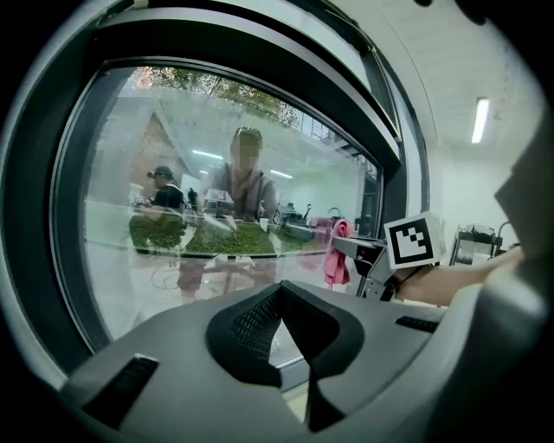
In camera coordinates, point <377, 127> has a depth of 0.245 m.
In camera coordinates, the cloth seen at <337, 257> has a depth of 0.250 m.
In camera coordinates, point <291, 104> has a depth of 0.239 m.
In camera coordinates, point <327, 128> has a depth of 0.303 m.
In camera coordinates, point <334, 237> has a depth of 0.258 m.
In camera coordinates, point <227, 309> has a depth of 0.062 m.
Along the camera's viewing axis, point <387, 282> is 0.153 m out.
